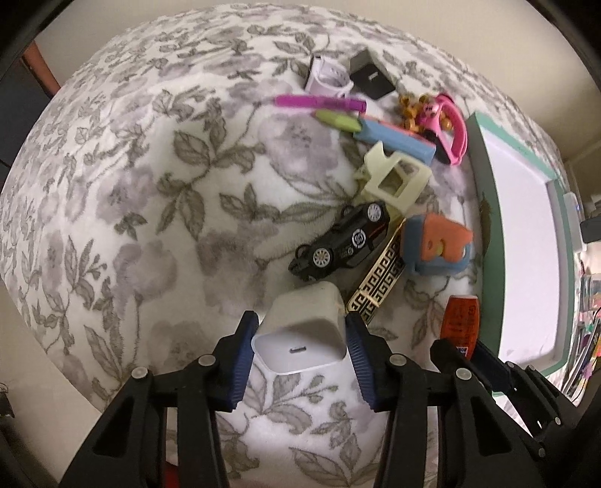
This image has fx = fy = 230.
(1) I'd like to know the width of the black toy car. In m, please.
Solution: 0.028 metres.
(2) For the small black box seen at (370, 77) and the black toy car, whose distance to the camera is larger?
Solution: The small black box.
